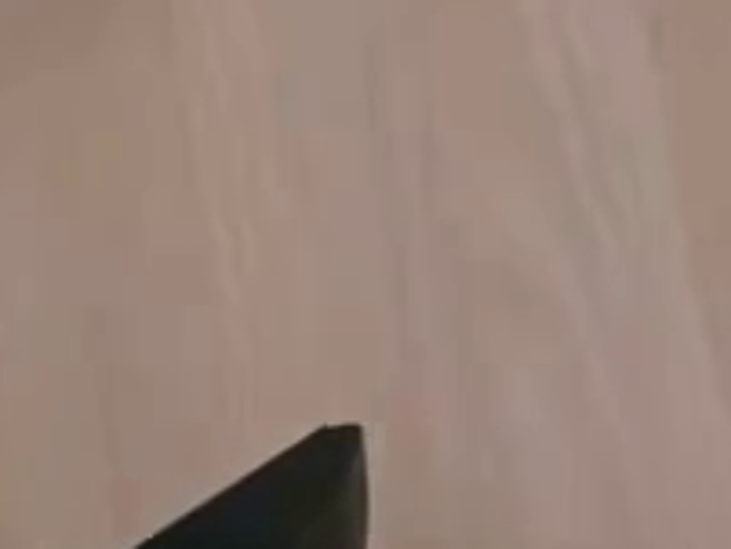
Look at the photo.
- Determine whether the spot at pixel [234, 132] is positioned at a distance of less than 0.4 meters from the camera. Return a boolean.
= true
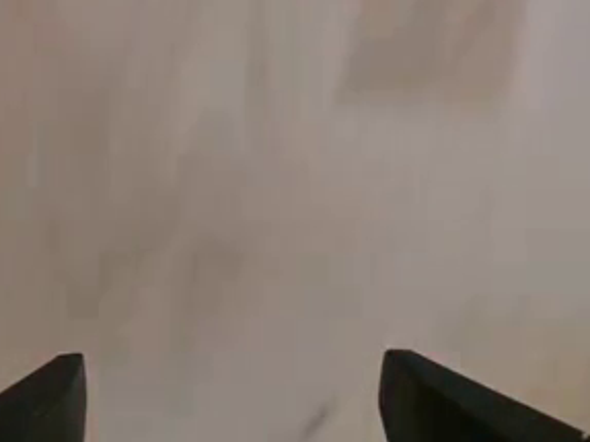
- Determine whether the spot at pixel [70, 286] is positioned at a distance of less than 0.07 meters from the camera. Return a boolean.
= false
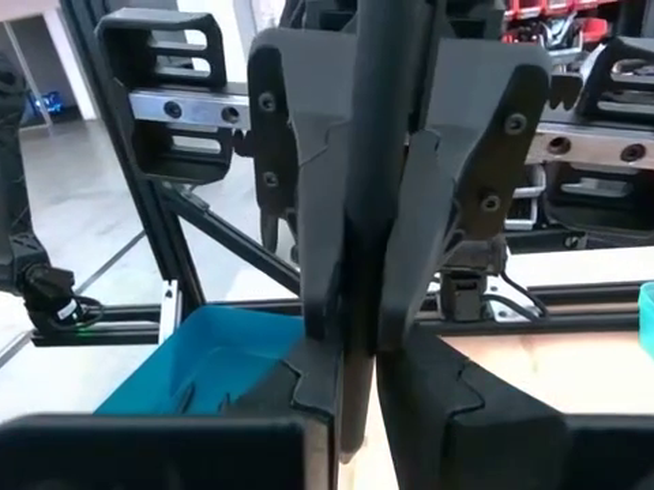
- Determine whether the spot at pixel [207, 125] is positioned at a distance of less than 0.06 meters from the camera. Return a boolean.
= false
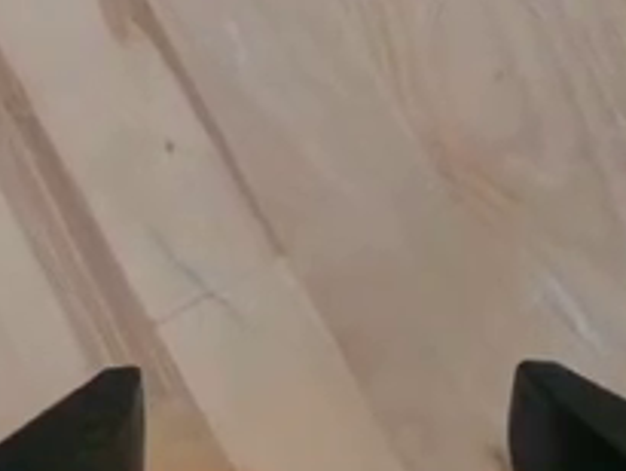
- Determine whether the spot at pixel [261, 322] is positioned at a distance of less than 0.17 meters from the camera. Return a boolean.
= false
